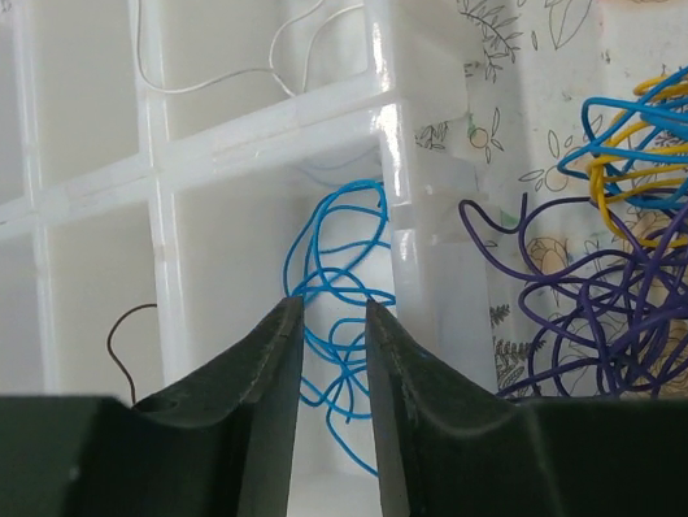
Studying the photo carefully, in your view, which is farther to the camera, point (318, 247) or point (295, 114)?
point (318, 247)

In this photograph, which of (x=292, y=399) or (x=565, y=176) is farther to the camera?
(x=565, y=176)

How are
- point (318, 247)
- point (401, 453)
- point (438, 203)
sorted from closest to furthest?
point (401, 453) < point (438, 203) < point (318, 247)

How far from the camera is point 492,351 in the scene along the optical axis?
0.212 metres

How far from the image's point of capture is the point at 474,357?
186 millimetres

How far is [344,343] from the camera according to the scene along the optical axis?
25.6cm

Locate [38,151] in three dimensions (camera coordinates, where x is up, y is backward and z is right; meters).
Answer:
(0.061, -0.285, -0.174)

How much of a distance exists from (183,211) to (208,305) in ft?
0.137

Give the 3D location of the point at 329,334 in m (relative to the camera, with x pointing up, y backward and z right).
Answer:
(-0.039, -0.260, -0.008)

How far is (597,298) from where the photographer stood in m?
0.182

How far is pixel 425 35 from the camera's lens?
6.58 inches

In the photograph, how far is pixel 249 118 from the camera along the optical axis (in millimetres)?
184

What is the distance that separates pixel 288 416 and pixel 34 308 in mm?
346

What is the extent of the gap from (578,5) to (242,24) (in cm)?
15.0

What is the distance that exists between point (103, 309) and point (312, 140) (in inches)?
7.95

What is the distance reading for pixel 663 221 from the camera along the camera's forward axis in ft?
0.581

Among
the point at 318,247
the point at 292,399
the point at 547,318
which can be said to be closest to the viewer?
the point at 292,399

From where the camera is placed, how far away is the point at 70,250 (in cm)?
28.9

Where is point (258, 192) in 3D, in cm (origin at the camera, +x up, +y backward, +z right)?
(2.9, -22.3, -3.7)

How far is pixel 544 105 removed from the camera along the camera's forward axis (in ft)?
0.651

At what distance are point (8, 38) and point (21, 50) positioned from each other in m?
0.125

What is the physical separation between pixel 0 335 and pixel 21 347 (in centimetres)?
1.7
